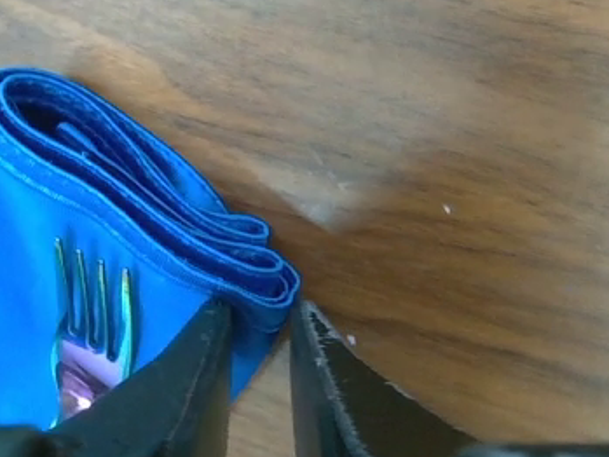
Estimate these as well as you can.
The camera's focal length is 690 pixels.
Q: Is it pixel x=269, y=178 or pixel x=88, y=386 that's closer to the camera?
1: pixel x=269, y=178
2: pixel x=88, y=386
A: 1
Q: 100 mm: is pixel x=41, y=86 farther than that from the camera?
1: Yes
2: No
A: 1
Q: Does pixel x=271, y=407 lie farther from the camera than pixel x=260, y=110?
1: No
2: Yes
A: 2
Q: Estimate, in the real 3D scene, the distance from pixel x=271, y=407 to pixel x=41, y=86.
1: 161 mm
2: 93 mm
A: 2
